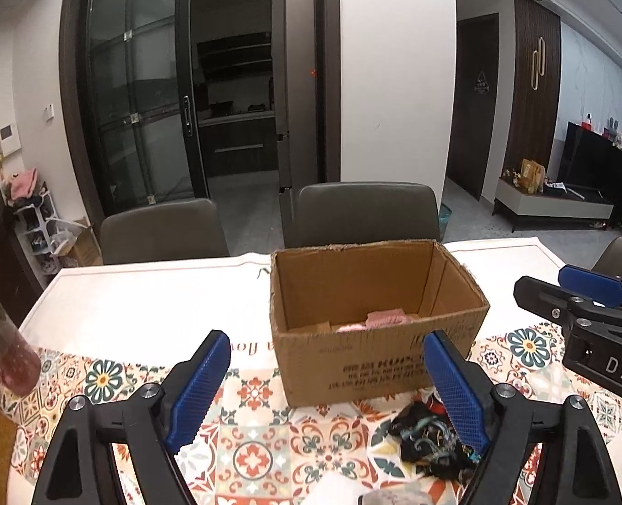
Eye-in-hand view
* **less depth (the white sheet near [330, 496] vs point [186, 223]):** white sheet near [330, 496]
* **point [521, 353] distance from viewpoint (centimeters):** 36
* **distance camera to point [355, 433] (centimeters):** 30
